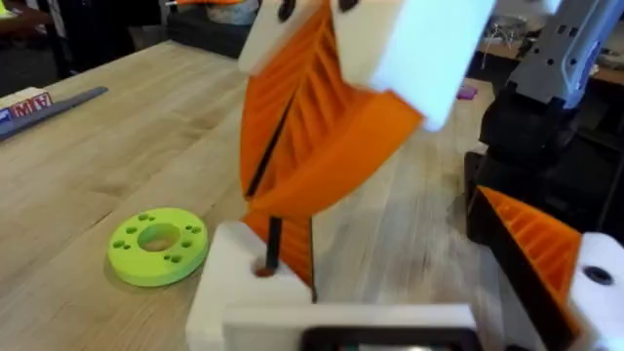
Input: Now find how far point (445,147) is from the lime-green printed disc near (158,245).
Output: 45.3 cm
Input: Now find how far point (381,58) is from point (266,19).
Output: 9.1 cm
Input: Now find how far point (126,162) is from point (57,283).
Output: 18.7 cm
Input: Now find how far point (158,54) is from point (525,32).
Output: 209.3 cm
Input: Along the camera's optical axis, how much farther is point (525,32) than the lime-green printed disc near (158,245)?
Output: 168.8 cm
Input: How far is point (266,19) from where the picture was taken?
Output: 16.8 cm
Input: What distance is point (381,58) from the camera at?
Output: 9.7 cm
